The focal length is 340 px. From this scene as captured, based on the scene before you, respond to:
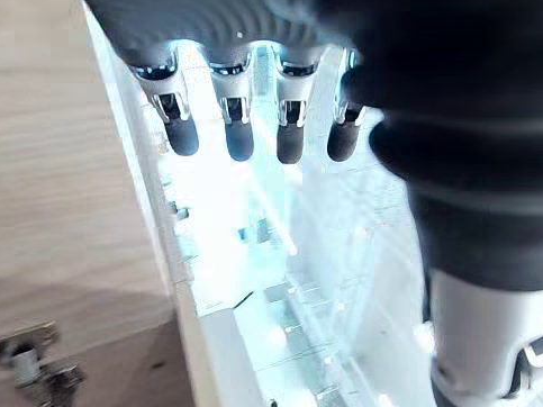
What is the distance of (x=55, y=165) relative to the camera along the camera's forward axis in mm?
206

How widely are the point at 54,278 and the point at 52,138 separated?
0.321 ft

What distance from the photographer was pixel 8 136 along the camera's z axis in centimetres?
19.1

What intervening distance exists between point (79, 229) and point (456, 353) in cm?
22.3

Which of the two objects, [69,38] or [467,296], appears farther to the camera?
[69,38]

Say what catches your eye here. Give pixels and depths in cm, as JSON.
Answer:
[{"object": "hinge", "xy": [20, 367], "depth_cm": 24.7}]

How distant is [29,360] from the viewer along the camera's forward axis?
0.252 m

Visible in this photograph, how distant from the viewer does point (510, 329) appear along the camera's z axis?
0.271ft

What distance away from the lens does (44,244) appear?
223 mm

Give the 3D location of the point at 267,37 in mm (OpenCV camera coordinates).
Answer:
(-1, -36, 77)

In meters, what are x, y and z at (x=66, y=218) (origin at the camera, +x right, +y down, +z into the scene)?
(-0.130, 0.010, 0.221)

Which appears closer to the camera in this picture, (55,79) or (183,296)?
(55,79)

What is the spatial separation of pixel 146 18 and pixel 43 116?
0.528 ft

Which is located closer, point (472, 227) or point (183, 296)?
point (472, 227)

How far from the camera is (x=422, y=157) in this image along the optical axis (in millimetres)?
60

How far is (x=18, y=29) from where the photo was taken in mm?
174

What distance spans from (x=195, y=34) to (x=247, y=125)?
0.284 ft

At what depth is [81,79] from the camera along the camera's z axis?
0.192 meters
